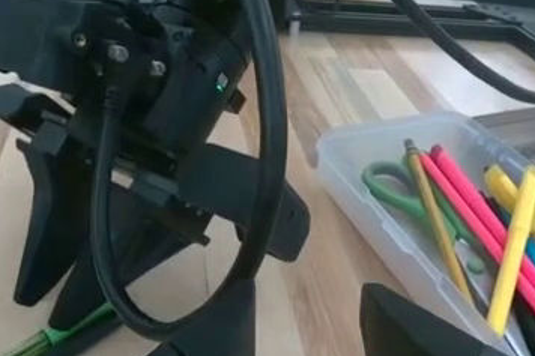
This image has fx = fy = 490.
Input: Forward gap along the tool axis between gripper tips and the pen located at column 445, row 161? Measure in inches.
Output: About 9.6 inches.
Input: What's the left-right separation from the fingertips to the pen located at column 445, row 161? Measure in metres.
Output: Right by 0.118 metres.
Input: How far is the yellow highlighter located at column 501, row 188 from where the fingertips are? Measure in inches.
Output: About 10.5 inches.
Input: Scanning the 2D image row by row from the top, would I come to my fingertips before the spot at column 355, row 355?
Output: Yes.
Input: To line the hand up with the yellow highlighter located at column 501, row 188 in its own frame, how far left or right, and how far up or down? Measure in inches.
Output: Right by 5.8 inches, down by 1.6 inches.
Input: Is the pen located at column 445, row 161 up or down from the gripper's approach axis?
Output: Down.
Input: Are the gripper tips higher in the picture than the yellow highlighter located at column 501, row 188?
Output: No.
